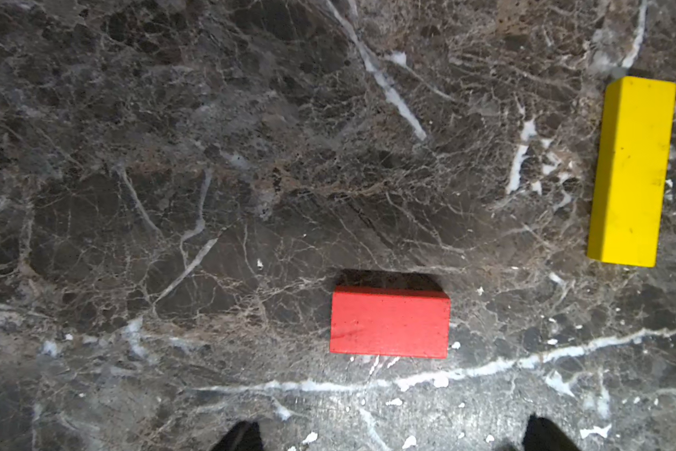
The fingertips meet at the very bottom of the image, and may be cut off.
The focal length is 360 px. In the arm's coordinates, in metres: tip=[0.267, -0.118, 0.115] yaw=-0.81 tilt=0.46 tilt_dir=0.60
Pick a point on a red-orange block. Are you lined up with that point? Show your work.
Red-orange block: pixel (389, 321)
Spot straight below the gripper: (374, 336)
Error right in the image ≈ 0.008 m
Error up in the image ≈ 0.007 m
Image right, in the arm's axes = (cos(yaw), sin(yaw)) = (cos(-0.81), sin(-0.81)) = (0.689, -0.724)
Image up, in the arm's axes = (-sin(yaw), cos(yaw)) = (0.724, 0.689)
Move = error right * image right + error up * image up = 0.008 * (0.689, -0.724) + 0.007 * (0.724, 0.689) = (0.011, -0.001) m
Target = tip + move = (0.267, -0.118) + (0.011, -0.001) = (0.278, -0.119) m
Length of the move = sqrt(0.011^2 + (-0.001)^2) = 0.011 m
Lined up (within 0.02 m)? 0.011 < 0.02, so yes
